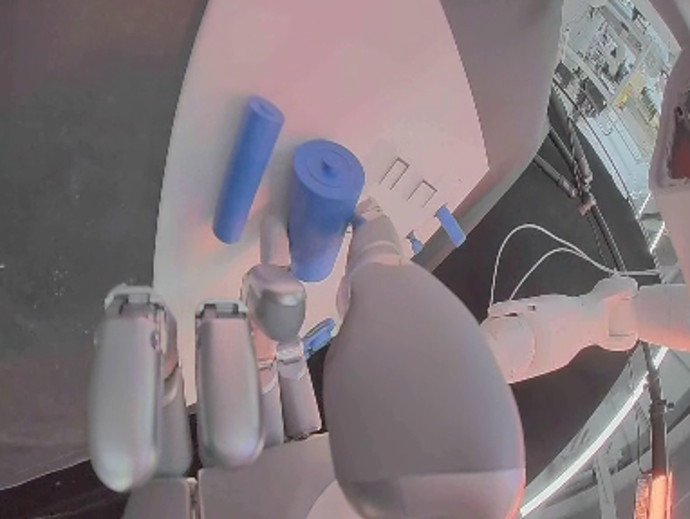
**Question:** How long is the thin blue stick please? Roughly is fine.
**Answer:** Approx. 5 cm.

